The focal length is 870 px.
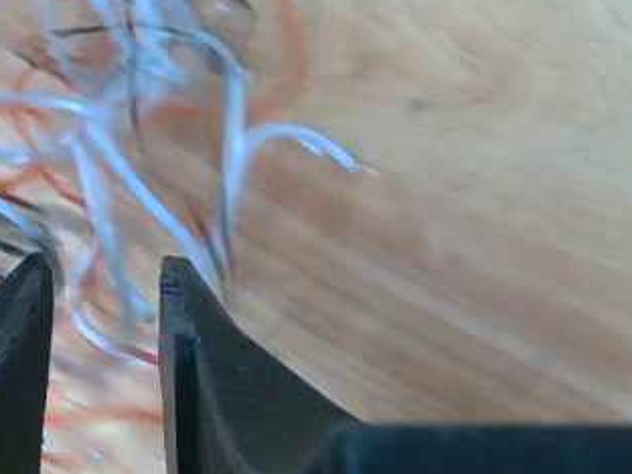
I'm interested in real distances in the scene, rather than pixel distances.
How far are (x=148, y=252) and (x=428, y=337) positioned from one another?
72 mm

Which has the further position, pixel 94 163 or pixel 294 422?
pixel 94 163

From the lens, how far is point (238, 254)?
0.702ft

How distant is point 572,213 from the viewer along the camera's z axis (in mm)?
194

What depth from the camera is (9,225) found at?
23.5 centimetres

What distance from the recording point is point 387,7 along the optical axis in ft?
0.698

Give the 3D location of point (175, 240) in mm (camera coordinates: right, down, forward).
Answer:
(-36, 1, 220)

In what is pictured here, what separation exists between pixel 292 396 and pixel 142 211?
14.2 cm

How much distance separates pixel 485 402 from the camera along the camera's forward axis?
19.2cm

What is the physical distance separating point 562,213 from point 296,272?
5.9 centimetres

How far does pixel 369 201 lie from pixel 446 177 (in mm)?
18

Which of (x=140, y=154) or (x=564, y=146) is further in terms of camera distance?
(x=140, y=154)

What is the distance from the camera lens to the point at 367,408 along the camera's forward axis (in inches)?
7.84

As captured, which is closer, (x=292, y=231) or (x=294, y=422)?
(x=294, y=422)

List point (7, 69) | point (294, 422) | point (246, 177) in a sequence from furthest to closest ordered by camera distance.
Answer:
point (7, 69) → point (246, 177) → point (294, 422)

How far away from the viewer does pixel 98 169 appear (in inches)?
8.99

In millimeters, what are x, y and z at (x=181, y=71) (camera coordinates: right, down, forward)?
(-36, -44, 227)

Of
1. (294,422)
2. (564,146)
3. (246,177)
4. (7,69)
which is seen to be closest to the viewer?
(294,422)

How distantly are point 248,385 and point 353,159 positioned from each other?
12.4cm

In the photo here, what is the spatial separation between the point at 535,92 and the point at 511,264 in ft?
0.125

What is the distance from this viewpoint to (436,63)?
20.7 centimetres

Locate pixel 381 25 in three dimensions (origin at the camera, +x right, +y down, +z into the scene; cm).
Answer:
(1.5, -5.1, 21.2)

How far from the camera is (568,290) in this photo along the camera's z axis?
19.1cm
